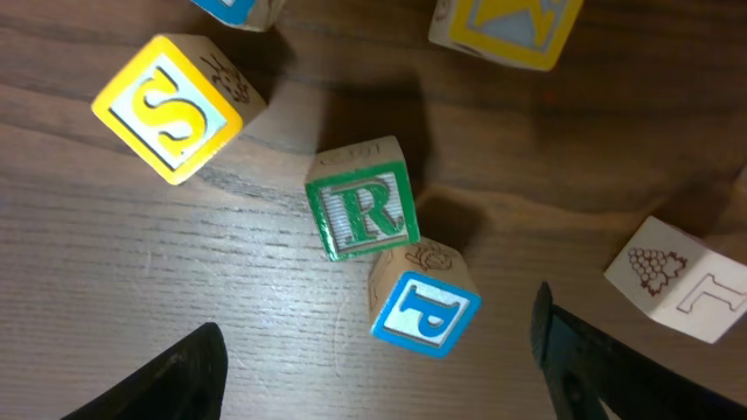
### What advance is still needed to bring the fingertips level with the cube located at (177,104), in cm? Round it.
3 centimetres.

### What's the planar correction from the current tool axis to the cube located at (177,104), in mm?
Shift 50 millimetres left and 55 millimetres up.

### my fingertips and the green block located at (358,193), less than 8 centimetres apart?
yes

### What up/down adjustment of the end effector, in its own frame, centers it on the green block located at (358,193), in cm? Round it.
Shift 3 centimetres up.

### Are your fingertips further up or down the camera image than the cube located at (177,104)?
In the camera image, the fingertips appear further down.

